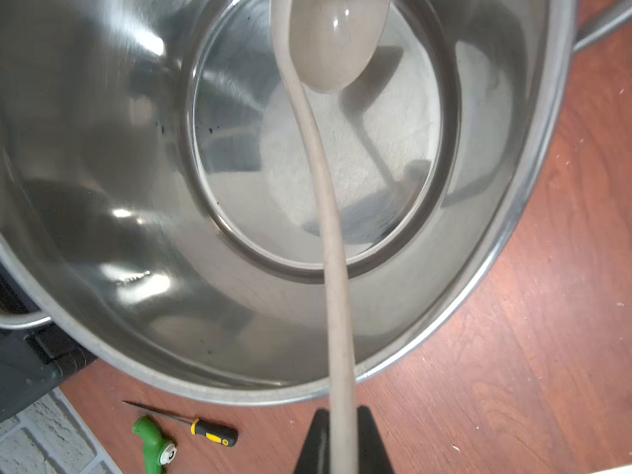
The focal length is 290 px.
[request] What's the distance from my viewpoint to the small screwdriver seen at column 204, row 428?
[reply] Depth: 0.371 m.
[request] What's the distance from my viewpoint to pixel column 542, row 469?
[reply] Depth: 0.270 m.
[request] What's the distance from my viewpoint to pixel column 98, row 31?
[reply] Depth: 0.197 m.
